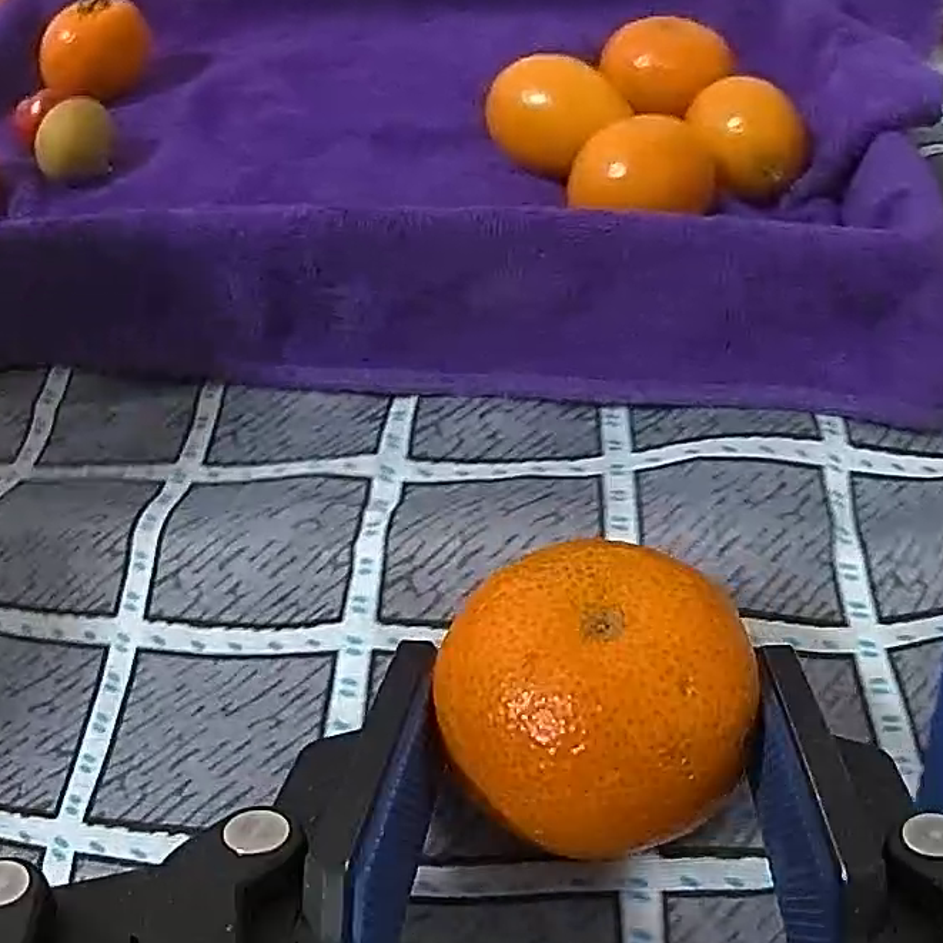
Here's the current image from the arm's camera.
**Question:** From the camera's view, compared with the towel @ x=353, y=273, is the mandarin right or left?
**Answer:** right

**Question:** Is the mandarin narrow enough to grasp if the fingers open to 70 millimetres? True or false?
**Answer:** true

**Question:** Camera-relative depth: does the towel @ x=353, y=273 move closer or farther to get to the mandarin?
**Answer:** closer

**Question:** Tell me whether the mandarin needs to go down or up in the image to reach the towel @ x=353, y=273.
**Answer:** up

